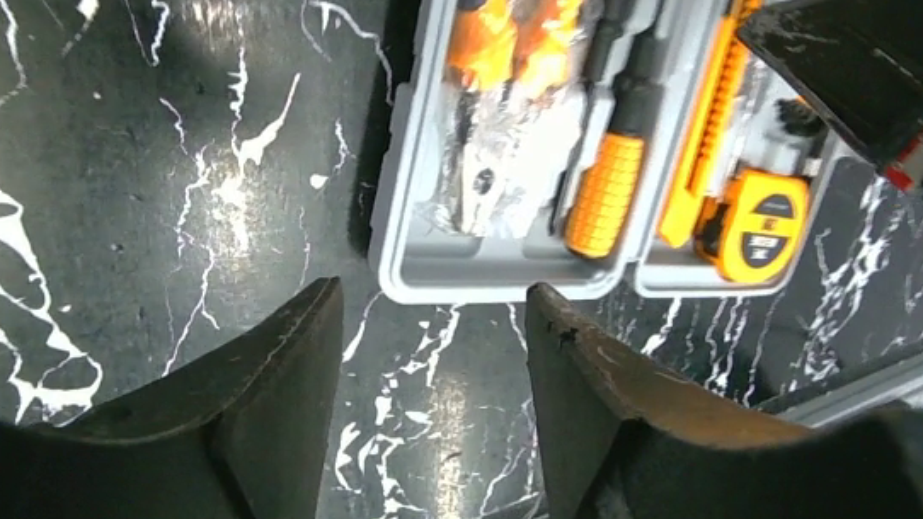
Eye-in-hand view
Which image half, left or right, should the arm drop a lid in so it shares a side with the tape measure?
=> Right.
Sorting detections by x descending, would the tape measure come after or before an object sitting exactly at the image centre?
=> Before.
